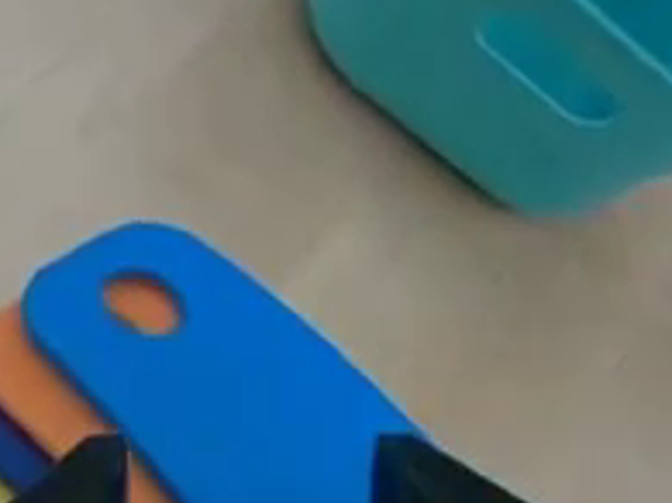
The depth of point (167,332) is 12.6 cm.
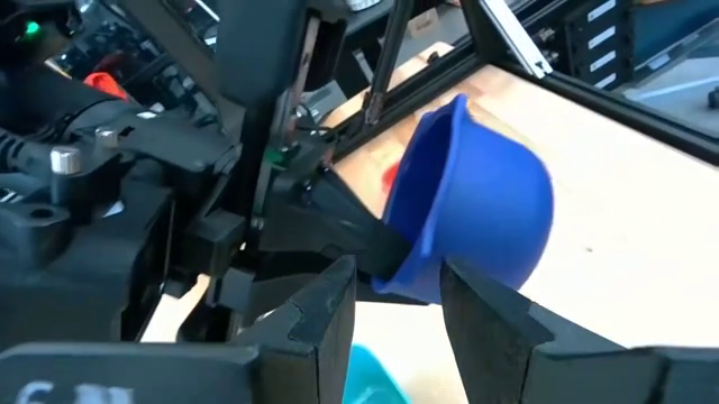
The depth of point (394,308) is 35.7 cm.
